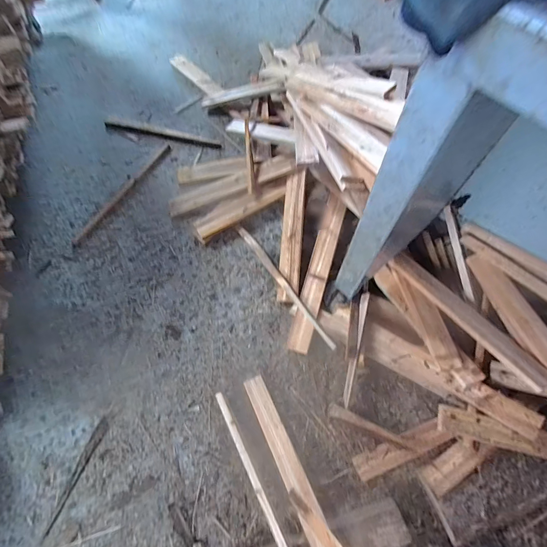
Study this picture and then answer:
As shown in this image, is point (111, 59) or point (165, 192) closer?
point (165, 192)

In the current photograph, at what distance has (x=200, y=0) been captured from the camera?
1427mm

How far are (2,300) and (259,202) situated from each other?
0.760 meters

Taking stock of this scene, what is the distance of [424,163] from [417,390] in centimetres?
66.2

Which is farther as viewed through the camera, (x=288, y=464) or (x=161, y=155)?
(x=161, y=155)

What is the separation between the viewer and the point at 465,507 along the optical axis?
27.28 inches

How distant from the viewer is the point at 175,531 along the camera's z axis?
757mm

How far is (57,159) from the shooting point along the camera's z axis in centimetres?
117.7

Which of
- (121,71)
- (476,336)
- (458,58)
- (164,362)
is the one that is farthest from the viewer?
(121,71)

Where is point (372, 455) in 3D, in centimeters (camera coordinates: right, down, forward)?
(24.0, 44.1, 77.6)

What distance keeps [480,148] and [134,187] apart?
1040mm

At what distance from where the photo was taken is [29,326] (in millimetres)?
974

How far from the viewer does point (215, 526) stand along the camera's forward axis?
75.6 cm

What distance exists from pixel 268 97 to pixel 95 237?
2.648 ft

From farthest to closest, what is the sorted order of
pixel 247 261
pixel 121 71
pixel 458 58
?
pixel 121 71
pixel 247 261
pixel 458 58

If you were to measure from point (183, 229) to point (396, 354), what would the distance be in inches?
29.64

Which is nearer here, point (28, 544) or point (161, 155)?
point (28, 544)

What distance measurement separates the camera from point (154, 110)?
1.252 m

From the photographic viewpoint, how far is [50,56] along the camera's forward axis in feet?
4.475

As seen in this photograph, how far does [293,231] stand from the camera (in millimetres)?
985

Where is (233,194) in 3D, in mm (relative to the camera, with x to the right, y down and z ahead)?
(-131, -259, 1052)

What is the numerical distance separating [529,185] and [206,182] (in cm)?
88.1

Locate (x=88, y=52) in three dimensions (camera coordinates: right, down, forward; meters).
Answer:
(-0.794, -0.947, 1.375)
